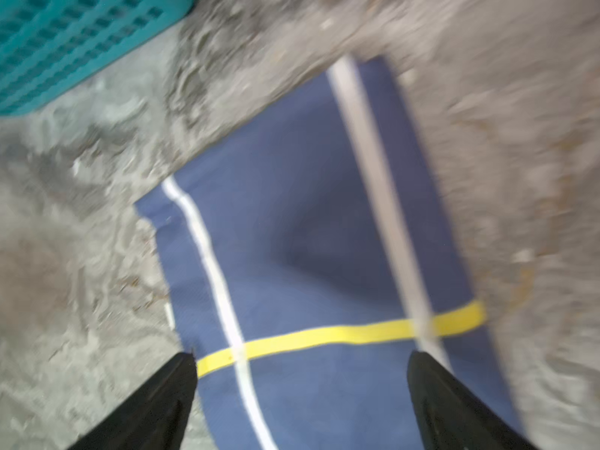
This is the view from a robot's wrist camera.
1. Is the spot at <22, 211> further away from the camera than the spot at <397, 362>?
Yes
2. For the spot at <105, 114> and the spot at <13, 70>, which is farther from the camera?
The spot at <105, 114>
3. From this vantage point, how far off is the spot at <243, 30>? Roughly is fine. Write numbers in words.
Fourteen centimetres
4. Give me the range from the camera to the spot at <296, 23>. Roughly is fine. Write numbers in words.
Thirteen centimetres
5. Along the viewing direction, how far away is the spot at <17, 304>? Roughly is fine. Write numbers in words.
Twenty-seven centimetres
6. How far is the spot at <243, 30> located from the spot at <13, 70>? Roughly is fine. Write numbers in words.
Fourteen centimetres
